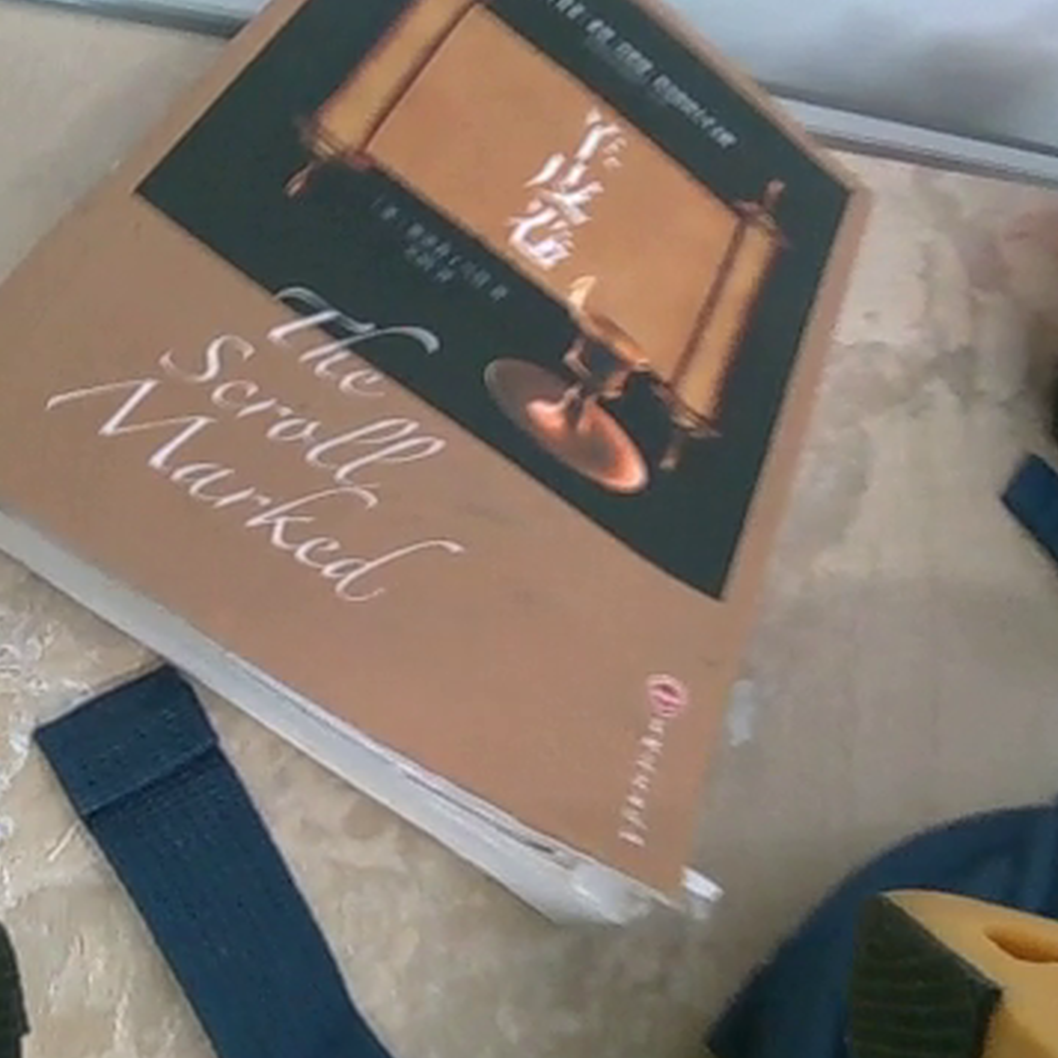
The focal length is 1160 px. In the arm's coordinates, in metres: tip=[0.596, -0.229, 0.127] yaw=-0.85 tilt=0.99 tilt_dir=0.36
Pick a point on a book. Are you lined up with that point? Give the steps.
Book: pixel (396, 396)
Going straight down, the gripper lands at: (109, 1003)
Offset right in the picture ≈ 0.035 m
Offset up in the picture ≈ 0.104 m
Picture right, in the arm's axes = (cos(yaw), sin(yaw)) = (cos(-0.85), sin(-0.85)) = (0.660, -0.751)
Picture up, in the arm's axes = (-sin(yaw), cos(yaw)) = (0.751, 0.660)
Move = offset right * picture right + offset up * picture up = 0.035 * (0.660, -0.751) + 0.104 * (0.751, 0.660) = (0.101, 0.042) m
New position = tip + move = (0.596, -0.229) + (0.101, 0.042) = (0.697, -0.187) m
Length of the move = sqrt(0.101^2 + 0.042^2) = 0.109 m
Lined up (within 0.02 m)? 0.109 >= 0.02, so no
